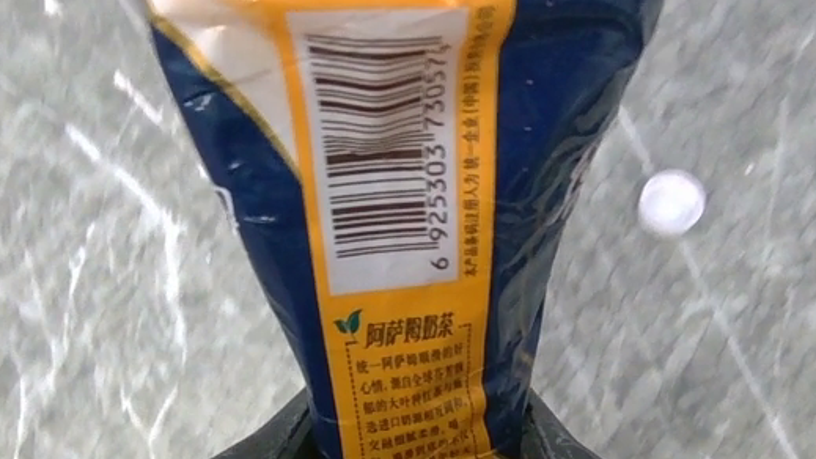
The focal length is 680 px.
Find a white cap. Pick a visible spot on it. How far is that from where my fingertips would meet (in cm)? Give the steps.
Where the fingertips would meet: pixel (429, 398), depth ≈ 14.9 cm
White cap: pixel (673, 192), depth ≈ 34.1 cm
Ahead = object depth - fingertip depth = 34.1 - 14.9 = 19.2 cm
Right of the fingertips ≈ 11.5 cm
Down from the fingertips ≈ -8.1 cm
Total distance = √(ahead² + right² + down²) = √(19.2² + 11.5² + (-8.1)²) = 23.8 cm
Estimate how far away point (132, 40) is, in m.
0.400
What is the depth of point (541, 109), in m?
0.076
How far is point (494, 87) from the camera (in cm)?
7.3
